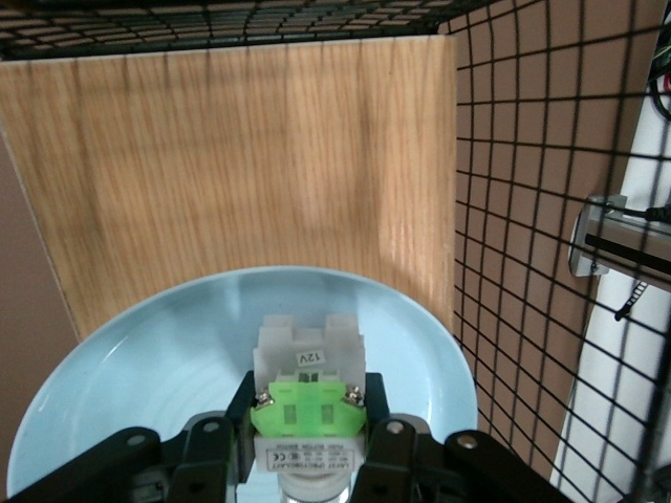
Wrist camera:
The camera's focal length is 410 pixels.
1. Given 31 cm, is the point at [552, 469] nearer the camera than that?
no
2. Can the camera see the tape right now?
no
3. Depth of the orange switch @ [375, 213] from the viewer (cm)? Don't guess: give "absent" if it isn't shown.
absent
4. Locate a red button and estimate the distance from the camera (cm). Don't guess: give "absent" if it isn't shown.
absent
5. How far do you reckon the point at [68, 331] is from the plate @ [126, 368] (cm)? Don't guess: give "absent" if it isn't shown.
19
